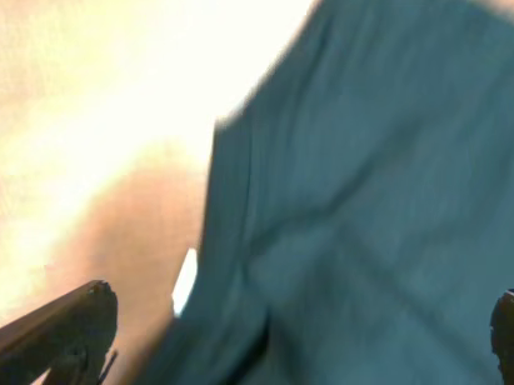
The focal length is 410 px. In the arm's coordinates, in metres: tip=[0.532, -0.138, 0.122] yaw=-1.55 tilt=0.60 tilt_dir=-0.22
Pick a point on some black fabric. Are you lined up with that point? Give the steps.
Black fabric: at (454, 164)
Going straight down, the gripper lands at: (267, 251)
Offset right in the image: about 0.109 m
Offset up in the image: about 0.050 m
Image right, in the arm's axes = (cos(yaw), sin(yaw)) = (cos(-1.55), sin(-1.55)) = (0.021, -1.000)
Image up, in the arm's axes = (-sin(yaw), cos(yaw)) = (1.000, 0.021)
Move = offset right * image right + offset up * image up = 0.109 * (0.021, -1.000) + 0.050 * (1.000, 0.021) = (0.052, -0.108) m
Goal = tip + move = (0.532, -0.138) + (0.052, -0.108) = (0.584, -0.246) m
Distance to move = sqrt(0.052^2 + (-0.108)^2) = 0.120 m
Lined up (within 0.02 m)? 0.120 >= 0.02, so no
